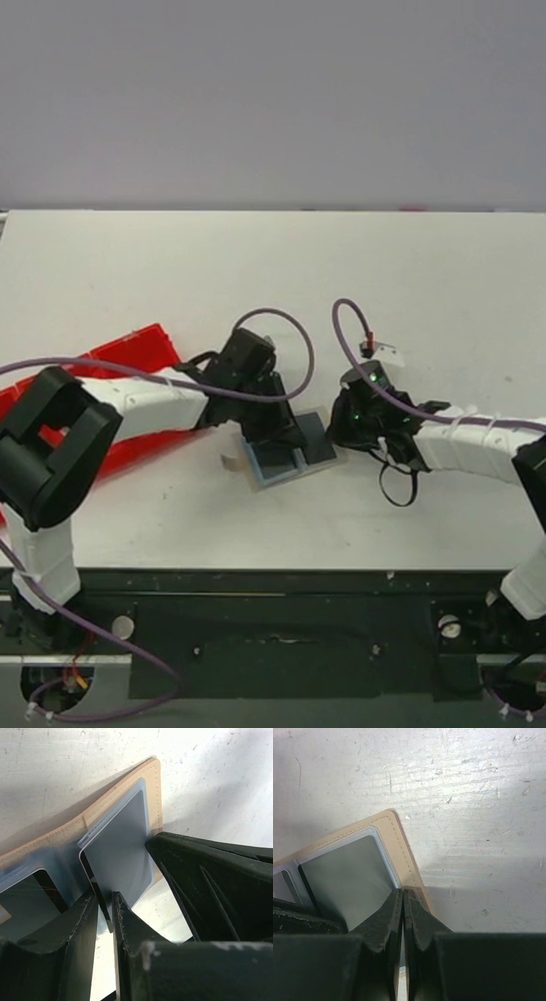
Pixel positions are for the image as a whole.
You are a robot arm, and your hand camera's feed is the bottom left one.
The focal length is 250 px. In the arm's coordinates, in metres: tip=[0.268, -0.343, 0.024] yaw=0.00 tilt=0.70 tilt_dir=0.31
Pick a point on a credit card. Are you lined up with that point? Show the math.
Credit card: at (120, 853)
Going straight down, the gripper lands at: (100, 891)
Error right in the picture ≈ 0.020 m
Error up in the picture ≈ 0.018 m
Picture right, in the arm's axes = (cos(yaw), sin(yaw)) = (cos(0.00), sin(0.00)) = (1.000, 0.000)
Picture up, in the arm's axes = (-sin(yaw), cos(yaw)) = (0.000, 1.000)
Move = error right · picture right + error up · picture up = 0.020 · (1.000, 0.000) + 0.018 · (0.000, 1.000) = (0.020, 0.018) m
Target = tip + move = (0.268, -0.343) + (0.020, 0.018) = (0.288, -0.325) m
Distance to move = √(0.020² + 0.018²) = 0.027 m
Lined up (within 0.02 m)? 0.027 ≥ 0.02, so no
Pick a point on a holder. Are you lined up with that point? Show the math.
Holder: at (154, 802)
Going straight down, the gripper lands at: (100, 891)
Error right in the picture ≈ 0.049 m
Error up in the picture ≈ 0.043 m
Picture right, in the arm's axes = (cos(yaw), sin(yaw)) = (cos(0.00), sin(0.00)) = (1.000, 0.000)
Picture up, in the arm's axes = (-sin(yaw), cos(yaw)) = (0.000, 1.000)
Move = error right · picture right + error up · picture up = 0.049 · (1.000, 0.000) + 0.043 · (0.000, 1.000) = (0.049, 0.043) m
Target = tip + move = (0.268, -0.343) + (0.049, 0.043) = (0.317, -0.300) m
Distance to move = √(0.049² + 0.043²) = 0.065 m
Lined up (within 0.02 m)? 0.065 ≥ 0.02, so no
